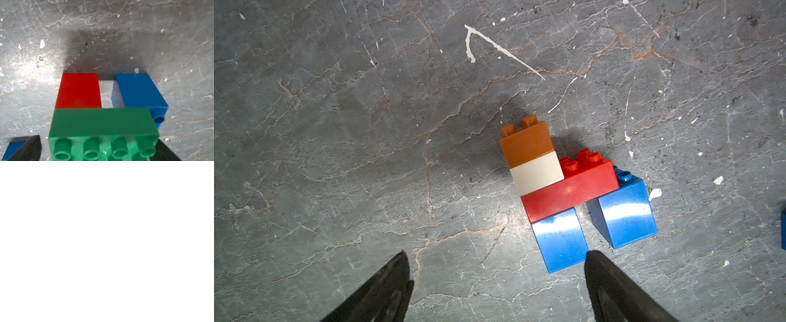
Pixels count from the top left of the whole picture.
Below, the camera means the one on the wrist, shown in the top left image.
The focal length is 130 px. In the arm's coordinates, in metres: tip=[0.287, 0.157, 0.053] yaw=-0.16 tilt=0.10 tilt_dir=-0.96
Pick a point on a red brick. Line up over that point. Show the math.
Red brick: at (78, 91)
Where the gripper would land: (97, 142)
Error right in the image ≈ -0.013 m
Error up in the image ≈ 0.024 m
Image right, in the arm's axes = (cos(yaw), sin(yaw)) = (cos(-0.16), sin(-0.16)) = (0.987, -0.159)
Image up, in the arm's axes = (-sin(yaw), cos(yaw)) = (0.159, 0.987)
Move = error right * image right + error up * image up = -0.013 * (0.987, -0.159) + 0.024 * (0.159, 0.987) = (-0.009, 0.026) m
New position = tip + move = (0.287, 0.157) + (-0.009, 0.026) = (0.278, 0.183) m
Length of the move = sqrt((-0.009)^2 + 0.026^2) = 0.028 m
Lined up before the move (within 0.02 m)? 0.028 >= 0.02, so no
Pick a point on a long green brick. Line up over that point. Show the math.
Long green brick: at (104, 133)
Where the gripper would land: (97, 142)
Error right in the image ≈ 0.003 m
Error up in the image ≈ 0.026 m
Image right, in the arm's axes = (cos(yaw), sin(yaw)) = (cos(-0.16), sin(-0.16)) = (0.987, -0.159)
Image up, in the arm's axes = (-sin(yaw), cos(yaw)) = (0.159, 0.987)
Move = error right * image right + error up * image up = 0.003 * (0.987, -0.159) + 0.026 * (0.159, 0.987) = (0.007, 0.025) m
New position = tip + move = (0.287, 0.157) + (0.007, 0.025) = (0.294, 0.182) m
Length of the move = sqrt(0.007^2 + 0.025^2) = 0.026 m
Lined up before the move (within 0.02 m)? 0.026 >= 0.02, so no
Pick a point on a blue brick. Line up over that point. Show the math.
Blue brick: at (140, 91)
Where the gripper would land: (97, 142)
Error right in the image ≈ 0.036 m
Error up in the image ≈ 0.023 m
Image right, in the arm's axes = (cos(yaw), sin(yaw)) = (cos(-0.16), sin(-0.16)) = (0.987, -0.159)
Image up, in the arm's axes = (-sin(yaw), cos(yaw)) = (0.159, 0.987)
Move = error right * image right + error up * image up = 0.036 * (0.987, -0.159) + 0.023 * (0.159, 0.987) = (0.039, 0.017) m
New position = tip + move = (0.287, 0.157) + (0.039, 0.017) = (0.326, 0.174) m
Length of the move = sqrt(0.039^2 + 0.017^2) = 0.043 m
Lined up before the move (within 0.02 m)? 0.043 >= 0.02, so no
